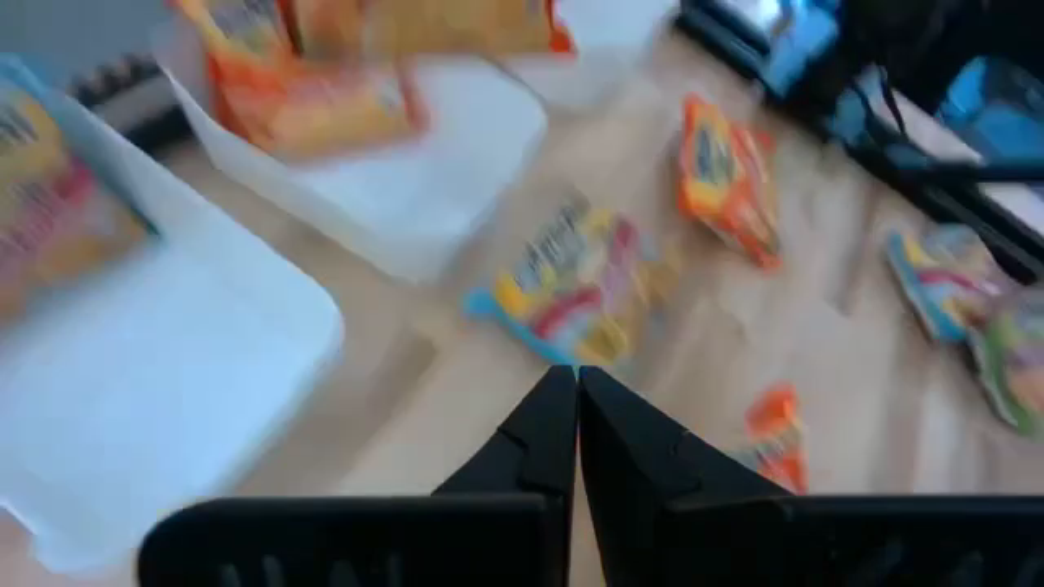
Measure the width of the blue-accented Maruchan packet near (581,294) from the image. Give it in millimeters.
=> 102mm.
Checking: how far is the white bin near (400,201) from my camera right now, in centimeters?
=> 38cm.
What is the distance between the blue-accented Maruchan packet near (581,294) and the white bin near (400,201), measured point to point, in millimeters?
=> 145mm.
